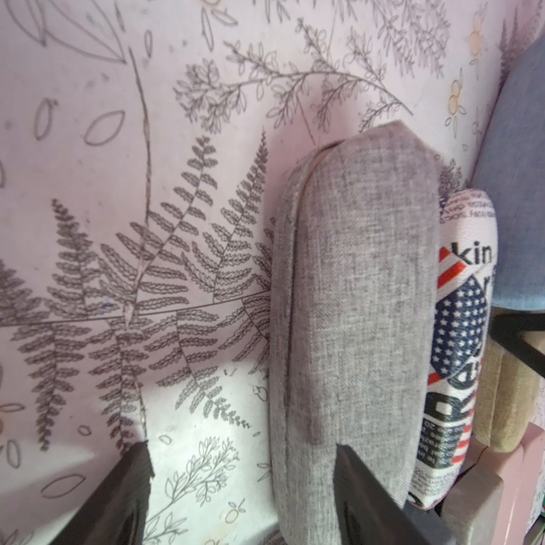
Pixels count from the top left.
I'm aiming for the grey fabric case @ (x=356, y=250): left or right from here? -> right
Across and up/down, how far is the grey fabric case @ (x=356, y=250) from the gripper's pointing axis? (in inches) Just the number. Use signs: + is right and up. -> (1.3, 2.1)
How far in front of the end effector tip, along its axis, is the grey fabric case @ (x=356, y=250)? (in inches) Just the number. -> 1.0
